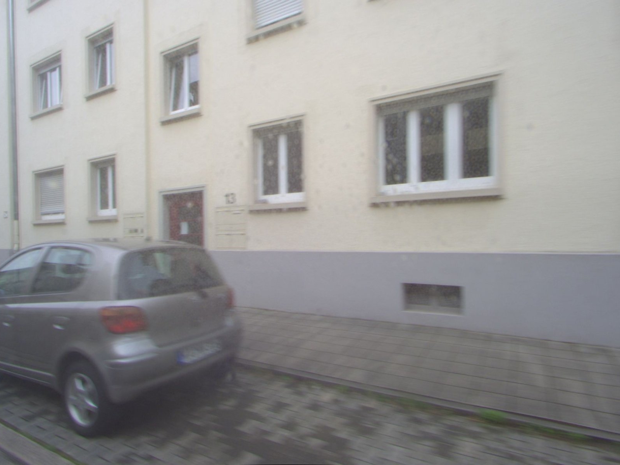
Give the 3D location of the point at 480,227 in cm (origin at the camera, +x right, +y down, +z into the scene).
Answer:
(229, -6, 528)

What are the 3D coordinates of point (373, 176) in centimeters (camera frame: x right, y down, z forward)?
(98, -84, 600)

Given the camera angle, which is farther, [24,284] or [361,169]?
[361,169]

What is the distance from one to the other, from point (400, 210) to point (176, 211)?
206 inches

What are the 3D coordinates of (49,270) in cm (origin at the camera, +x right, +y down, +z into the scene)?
(-244, 34, 341)

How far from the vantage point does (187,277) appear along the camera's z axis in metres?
3.86

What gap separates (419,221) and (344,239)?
1201 millimetres

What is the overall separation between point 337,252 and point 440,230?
1.61m

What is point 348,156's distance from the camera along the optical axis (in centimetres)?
620

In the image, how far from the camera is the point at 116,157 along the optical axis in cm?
921

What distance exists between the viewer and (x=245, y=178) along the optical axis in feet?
23.6

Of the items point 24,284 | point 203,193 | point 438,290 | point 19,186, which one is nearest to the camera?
point 24,284

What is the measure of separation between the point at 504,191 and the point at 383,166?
1.79m

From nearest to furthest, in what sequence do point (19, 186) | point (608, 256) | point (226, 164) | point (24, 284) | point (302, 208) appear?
point (24, 284), point (608, 256), point (302, 208), point (226, 164), point (19, 186)

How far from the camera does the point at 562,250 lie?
4.85 meters

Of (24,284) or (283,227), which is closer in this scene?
(24,284)

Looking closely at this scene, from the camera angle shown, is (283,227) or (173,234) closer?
(283,227)

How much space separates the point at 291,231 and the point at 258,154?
1.62 meters

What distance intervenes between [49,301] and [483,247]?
504cm

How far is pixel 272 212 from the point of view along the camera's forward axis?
6.91 m

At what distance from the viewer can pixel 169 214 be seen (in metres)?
8.65

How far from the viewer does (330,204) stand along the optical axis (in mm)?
6354

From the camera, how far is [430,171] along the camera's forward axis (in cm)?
1096
